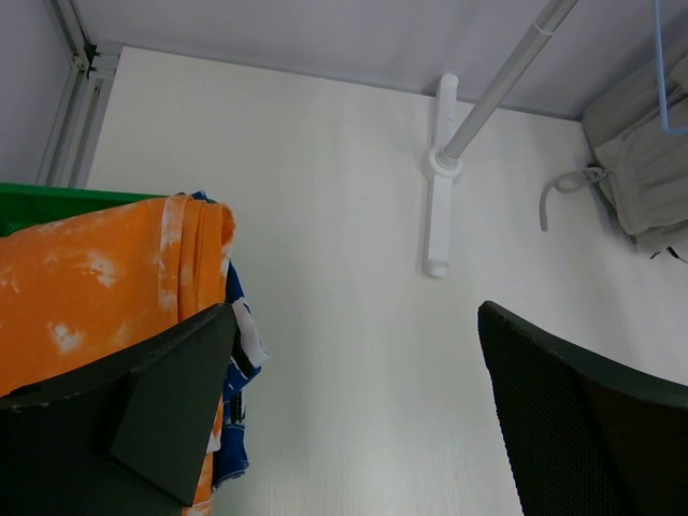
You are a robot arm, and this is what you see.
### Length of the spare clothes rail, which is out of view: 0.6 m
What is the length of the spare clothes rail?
0.6 m

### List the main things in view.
Orange cloth, blue patterned cloth, green container, pole with white foot, grey fabric with a cord, thin blue item, gripper jaws

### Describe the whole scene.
A gripper with two dark jaws is held over a white surface. On the left, orange and blue patterned cloth lies by a green container, and a pale pole on a white foot stands near the back. A grey fabric item with a cord sits at the upper right, with part of something thin and blue hanging near it.

### Find the distance between the green bin at column 43, row 199 and the camera.
0.427 m

### In three-dimensional space, how far apart are the spot at column 283, row 41 and the green bin at column 43, row 199?
0.392 m

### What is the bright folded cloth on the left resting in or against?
The orange cloth is resting in or against a green container.

